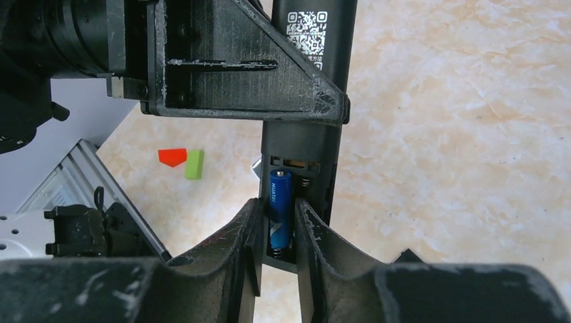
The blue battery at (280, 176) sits 0.020 metres from the gripper's fingertips.
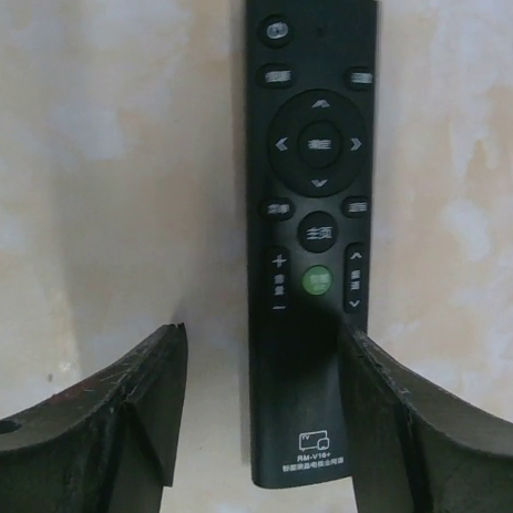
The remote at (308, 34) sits 0.089 metres from the gripper's fingertips.
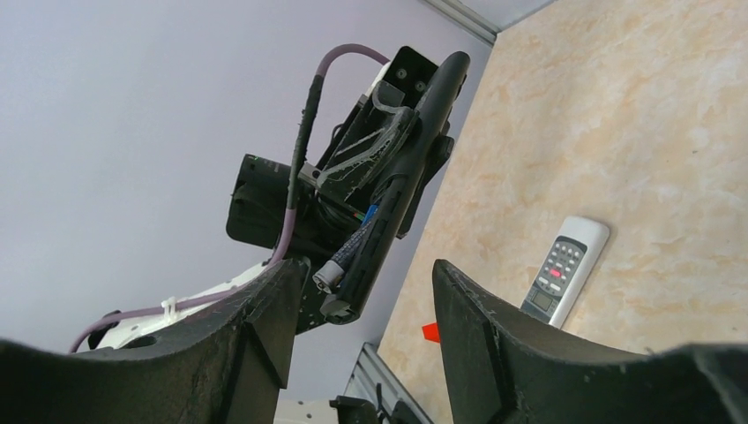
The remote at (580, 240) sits 0.343 metres from the gripper's fingertips.
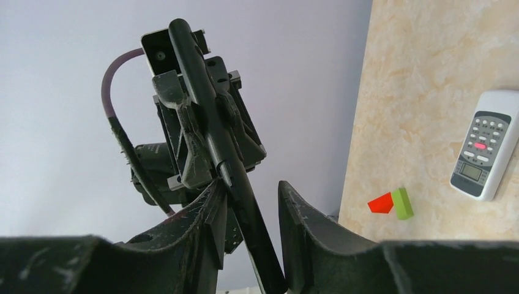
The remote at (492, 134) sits 0.325 metres from the gripper's fingertips.
